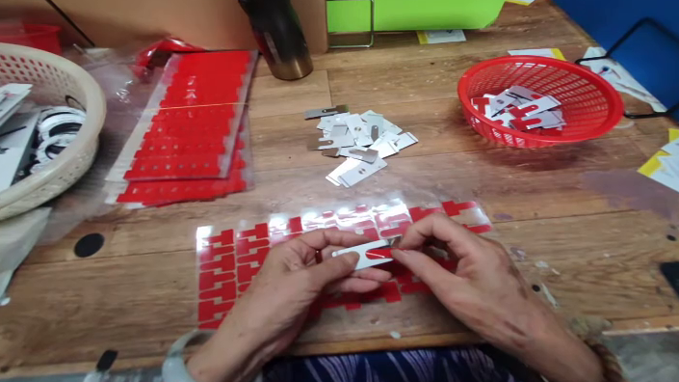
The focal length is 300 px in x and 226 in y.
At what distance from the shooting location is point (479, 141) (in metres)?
0.387

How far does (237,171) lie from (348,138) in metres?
0.156

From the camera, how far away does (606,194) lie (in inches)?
13.81

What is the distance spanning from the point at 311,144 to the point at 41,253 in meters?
0.363

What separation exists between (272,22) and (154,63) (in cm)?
32.4

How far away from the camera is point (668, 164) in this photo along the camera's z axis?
36.2 centimetres

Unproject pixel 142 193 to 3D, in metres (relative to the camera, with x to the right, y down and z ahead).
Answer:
(-0.250, 0.003, 0.390)

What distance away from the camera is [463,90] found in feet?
1.105

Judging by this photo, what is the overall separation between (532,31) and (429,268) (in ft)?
1.825

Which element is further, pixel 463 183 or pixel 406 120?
pixel 406 120

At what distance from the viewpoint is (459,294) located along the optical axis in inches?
8.75

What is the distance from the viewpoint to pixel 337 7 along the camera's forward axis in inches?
17.69

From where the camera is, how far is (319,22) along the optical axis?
1.346ft

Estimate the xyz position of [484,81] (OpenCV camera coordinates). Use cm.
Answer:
(19.9, -19.6, 38.3)

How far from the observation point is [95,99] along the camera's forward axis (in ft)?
1.115

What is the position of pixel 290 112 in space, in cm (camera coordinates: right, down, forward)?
(-7.3, -15.2, 42.6)

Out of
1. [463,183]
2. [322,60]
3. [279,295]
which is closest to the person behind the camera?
[279,295]

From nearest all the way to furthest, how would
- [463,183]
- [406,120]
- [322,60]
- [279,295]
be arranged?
[279,295], [463,183], [406,120], [322,60]

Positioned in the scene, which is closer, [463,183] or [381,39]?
[463,183]

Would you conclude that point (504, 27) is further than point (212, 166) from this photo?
Yes

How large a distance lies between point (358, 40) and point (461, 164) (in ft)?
1.121

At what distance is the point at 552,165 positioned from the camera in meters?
0.369

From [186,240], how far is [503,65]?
0.490 metres
